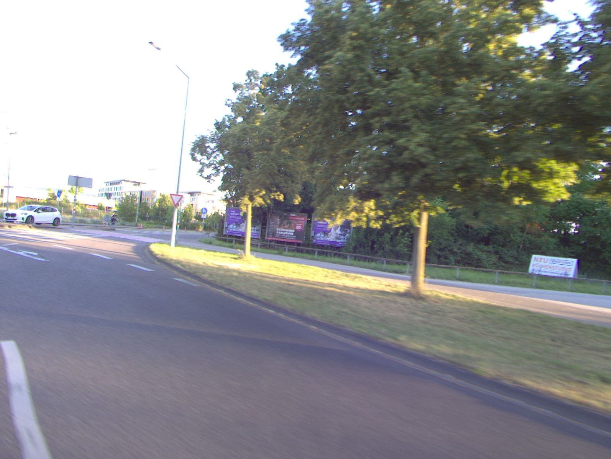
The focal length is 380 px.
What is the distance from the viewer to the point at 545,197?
32.8 ft

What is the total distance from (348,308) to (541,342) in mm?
4062

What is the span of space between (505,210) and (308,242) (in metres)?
26.7

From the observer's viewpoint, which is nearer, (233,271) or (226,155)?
(233,271)

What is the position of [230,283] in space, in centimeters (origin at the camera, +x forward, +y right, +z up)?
(965, -193, -133)

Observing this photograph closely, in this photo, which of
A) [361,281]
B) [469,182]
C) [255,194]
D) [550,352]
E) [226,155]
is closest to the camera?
[550,352]

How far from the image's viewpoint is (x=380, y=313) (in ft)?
28.3

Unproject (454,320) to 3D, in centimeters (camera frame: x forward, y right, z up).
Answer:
(925, 367, -217)

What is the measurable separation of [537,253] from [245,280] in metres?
31.7

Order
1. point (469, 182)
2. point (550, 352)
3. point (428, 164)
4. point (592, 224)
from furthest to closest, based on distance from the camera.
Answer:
point (592, 224)
point (469, 182)
point (428, 164)
point (550, 352)

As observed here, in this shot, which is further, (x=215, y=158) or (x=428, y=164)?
(x=215, y=158)

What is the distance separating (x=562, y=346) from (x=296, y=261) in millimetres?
15956

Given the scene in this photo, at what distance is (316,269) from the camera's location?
1833cm

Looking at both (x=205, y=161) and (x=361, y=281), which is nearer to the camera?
(x=361, y=281)

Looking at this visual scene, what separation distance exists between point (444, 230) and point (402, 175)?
23.9m

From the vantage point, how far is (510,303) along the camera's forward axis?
13700 millimetres

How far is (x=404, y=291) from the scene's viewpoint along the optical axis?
13846 millimetres

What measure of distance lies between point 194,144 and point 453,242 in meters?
25.8

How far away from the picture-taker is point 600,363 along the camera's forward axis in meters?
6.54

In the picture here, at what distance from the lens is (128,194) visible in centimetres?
6820

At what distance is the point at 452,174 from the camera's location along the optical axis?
7.96 metres

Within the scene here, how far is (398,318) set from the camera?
26.9ft

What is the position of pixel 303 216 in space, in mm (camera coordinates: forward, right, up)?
(35052, -229, 1144)
